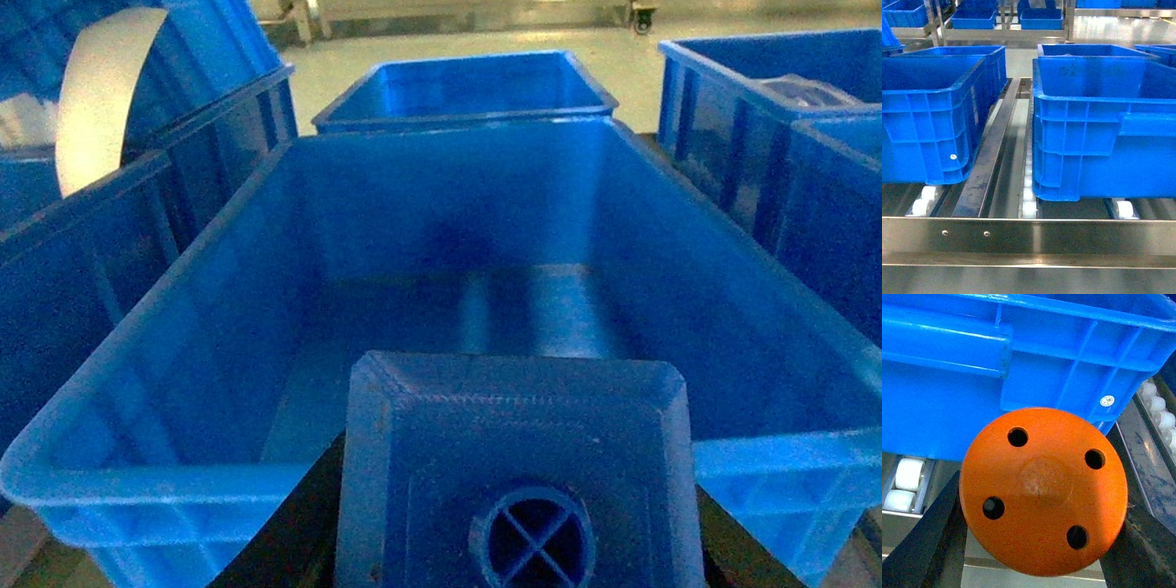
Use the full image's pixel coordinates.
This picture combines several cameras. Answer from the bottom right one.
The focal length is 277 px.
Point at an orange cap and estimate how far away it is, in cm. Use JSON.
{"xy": [1044, 491], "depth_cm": 7.0}
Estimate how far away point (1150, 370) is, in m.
0.169
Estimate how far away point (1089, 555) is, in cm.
6.9
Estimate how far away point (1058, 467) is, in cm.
7.1
